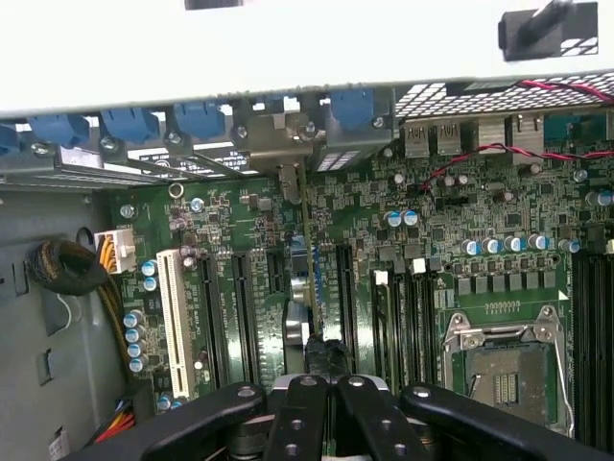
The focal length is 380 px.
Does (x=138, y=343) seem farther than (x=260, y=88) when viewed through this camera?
Yes

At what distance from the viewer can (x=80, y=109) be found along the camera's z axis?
7.5 centimetres

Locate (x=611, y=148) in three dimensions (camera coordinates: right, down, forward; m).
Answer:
(0.184, -0.052, 0.225)

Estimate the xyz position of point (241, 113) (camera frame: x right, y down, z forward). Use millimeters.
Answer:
(-19, -35, 110)

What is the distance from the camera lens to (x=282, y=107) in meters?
0.11

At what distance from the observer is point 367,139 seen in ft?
0.37

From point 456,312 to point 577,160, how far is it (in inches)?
4.57

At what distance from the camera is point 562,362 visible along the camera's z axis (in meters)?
0.23

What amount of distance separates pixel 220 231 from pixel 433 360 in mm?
151

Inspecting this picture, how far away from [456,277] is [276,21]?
0.643ft

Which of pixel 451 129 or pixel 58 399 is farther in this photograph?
pixel 451 129

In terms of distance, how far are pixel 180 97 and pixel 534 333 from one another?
241 millimetres

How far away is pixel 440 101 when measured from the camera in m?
0.16

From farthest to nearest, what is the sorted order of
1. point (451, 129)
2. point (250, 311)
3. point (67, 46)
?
point (250, 311), point (451, 129), point (67, 46)

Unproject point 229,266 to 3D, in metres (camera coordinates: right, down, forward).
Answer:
(-0.046, 0.019, 0.227)

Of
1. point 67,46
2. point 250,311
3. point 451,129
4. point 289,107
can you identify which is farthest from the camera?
point 250,311

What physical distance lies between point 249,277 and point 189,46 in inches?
6.54

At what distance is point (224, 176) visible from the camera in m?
0.22

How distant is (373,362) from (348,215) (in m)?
0.09

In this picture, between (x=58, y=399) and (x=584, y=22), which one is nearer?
(x=584, y=22)

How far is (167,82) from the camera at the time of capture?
7.3cm

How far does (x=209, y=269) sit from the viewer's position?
219mm

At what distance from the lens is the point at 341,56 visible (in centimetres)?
7.3
